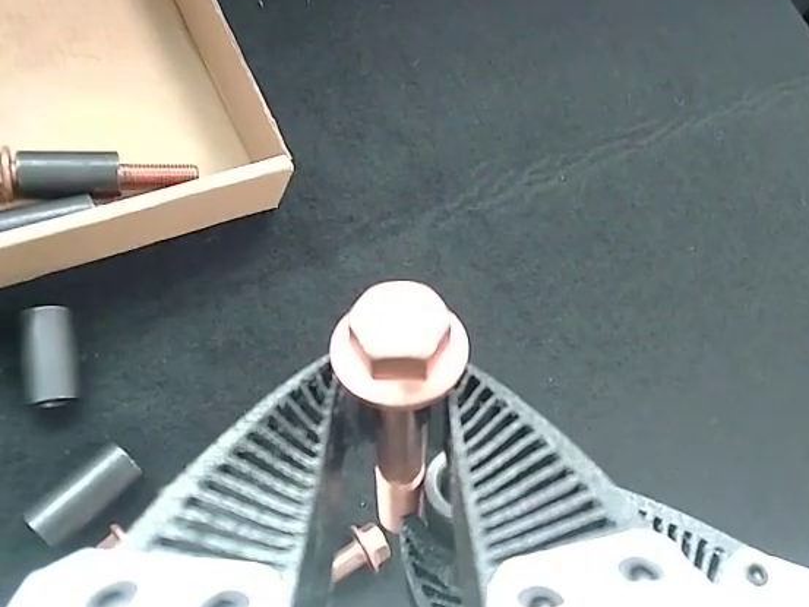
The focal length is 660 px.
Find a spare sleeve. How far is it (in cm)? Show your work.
Pixel: (47, 354)
Endpoints: (45, 305), (54, 406)
Size in the image = sqrt((54 - 45)^2 + (406 - 305)^2) = 101 px
True size: about 3.6 cm
Depth = focal length * true size / size in the image = 660 * 3.6 / 101 = 23.5 cm
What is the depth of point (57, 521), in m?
0.221
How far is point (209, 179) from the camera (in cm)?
24.8
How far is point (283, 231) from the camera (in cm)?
30.2
